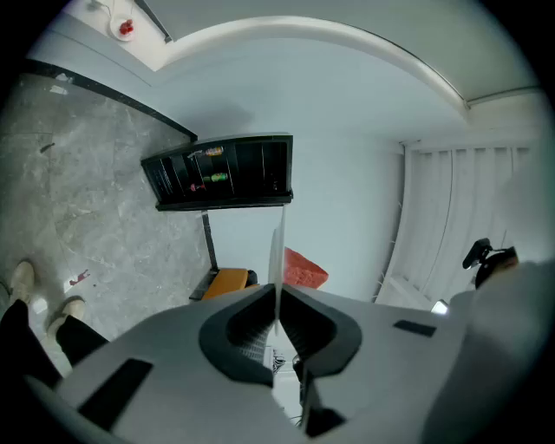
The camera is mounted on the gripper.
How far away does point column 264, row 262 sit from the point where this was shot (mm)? I'd estimate 1543mm.
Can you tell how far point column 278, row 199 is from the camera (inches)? Roughly 32.2in from the viewpoint.
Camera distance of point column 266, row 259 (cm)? Its depth is about 152.7cm.
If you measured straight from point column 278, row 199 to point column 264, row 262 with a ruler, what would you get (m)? It's about 0.979m.
